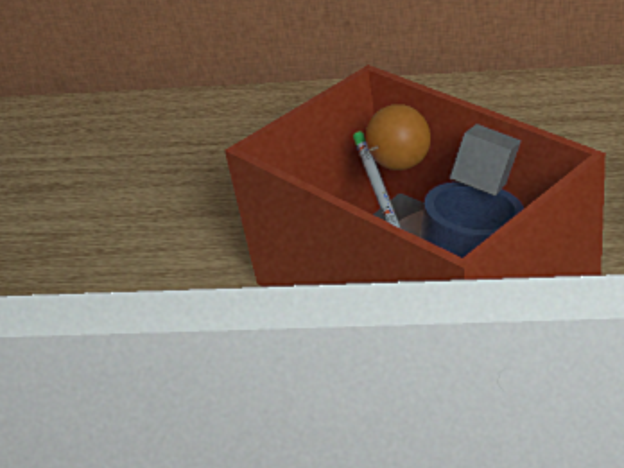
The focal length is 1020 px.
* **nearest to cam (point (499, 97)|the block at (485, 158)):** the block at (485, 158)
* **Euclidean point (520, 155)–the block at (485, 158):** 6.0 cm
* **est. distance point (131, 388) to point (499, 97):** 105.4 cm
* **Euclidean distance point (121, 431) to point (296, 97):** 107.3 cm
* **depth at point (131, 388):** 34.5 cm
